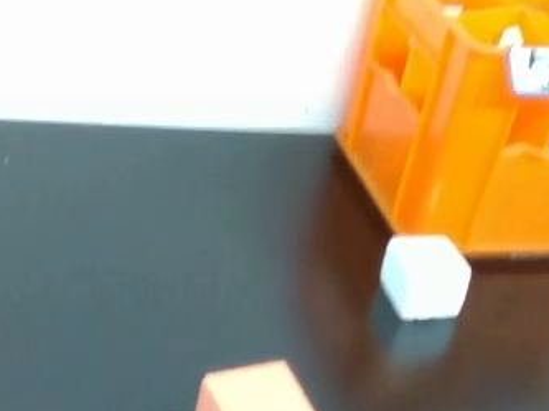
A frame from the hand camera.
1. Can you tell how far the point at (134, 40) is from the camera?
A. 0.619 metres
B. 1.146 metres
A.
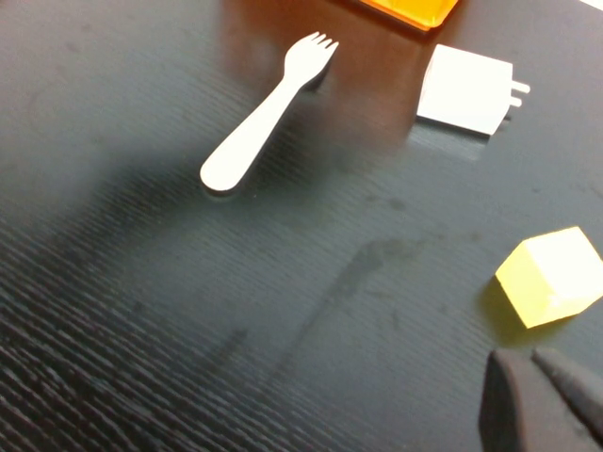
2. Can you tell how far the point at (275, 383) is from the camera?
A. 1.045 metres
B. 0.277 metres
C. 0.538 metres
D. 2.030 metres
B.
